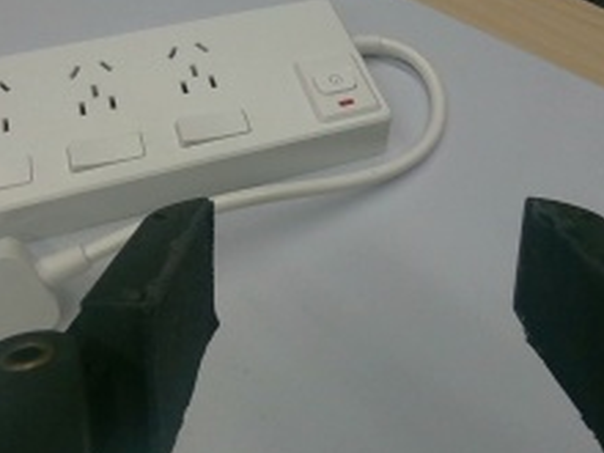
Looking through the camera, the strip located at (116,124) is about 250 mm away.
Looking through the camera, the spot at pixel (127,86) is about 262 mm away.
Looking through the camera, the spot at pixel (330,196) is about 262 mm away.
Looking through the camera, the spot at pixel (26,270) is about 203 mm away.
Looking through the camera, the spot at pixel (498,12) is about 367 mm away.
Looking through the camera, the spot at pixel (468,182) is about 268 mm away.
